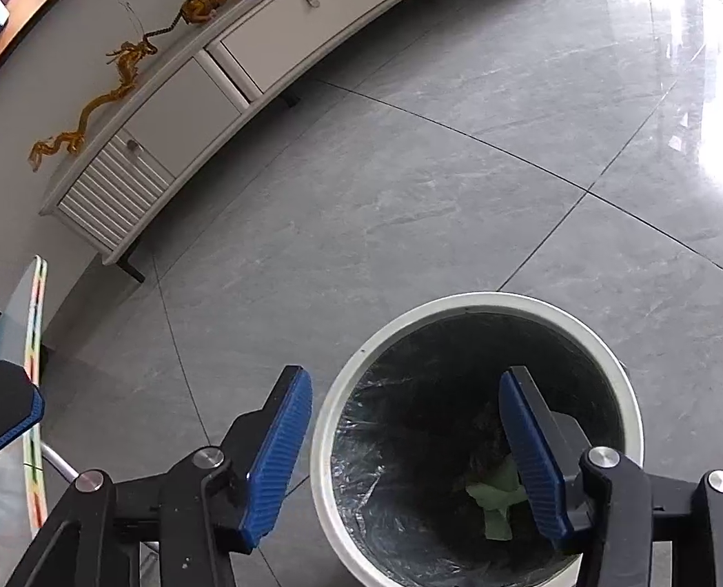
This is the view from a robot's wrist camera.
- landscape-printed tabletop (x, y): Landscape-printed tabletop not visible.
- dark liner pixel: (385, 479)
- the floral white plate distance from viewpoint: Floral white plate not visible.
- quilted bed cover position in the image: Quilted bed cover not visible.
